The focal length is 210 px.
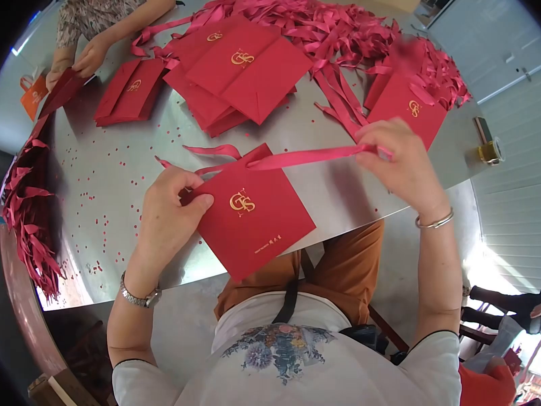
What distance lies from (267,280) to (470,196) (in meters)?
2.083

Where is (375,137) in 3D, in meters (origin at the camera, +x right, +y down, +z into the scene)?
(0.118, -0.076, 0.206)

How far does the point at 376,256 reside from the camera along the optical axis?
47.6 cm

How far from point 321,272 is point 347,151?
0.341m

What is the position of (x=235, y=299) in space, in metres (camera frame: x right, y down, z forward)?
(-0.078, 0.206, 0.407)

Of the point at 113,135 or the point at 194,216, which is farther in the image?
the point at 113,135

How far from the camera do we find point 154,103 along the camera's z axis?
306mm

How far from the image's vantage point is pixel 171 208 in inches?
8.17

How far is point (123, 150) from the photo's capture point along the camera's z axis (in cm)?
30.0

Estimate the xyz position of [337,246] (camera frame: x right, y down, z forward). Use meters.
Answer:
(0.172, 0.111, 0.504)

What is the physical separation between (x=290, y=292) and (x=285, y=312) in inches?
2.52

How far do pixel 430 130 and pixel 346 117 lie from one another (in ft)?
0.612

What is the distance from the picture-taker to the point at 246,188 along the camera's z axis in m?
0.273

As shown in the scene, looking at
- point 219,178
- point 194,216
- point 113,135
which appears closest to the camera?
point 194,216

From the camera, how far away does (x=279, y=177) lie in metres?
0.276

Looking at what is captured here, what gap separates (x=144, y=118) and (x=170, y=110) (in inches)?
1.94

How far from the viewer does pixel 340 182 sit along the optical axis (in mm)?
411

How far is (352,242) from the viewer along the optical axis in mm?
492

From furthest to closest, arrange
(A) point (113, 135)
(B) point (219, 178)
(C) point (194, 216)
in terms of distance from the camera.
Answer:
1. (A) point (113, 135)
2. (B) point (219, 178)
3. (C) point (194, 216)

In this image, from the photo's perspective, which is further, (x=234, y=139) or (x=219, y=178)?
(x=234, y=139)

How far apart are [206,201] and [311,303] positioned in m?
0.283

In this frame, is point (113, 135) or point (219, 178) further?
point (113, 135)

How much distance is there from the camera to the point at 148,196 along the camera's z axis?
20.2cm
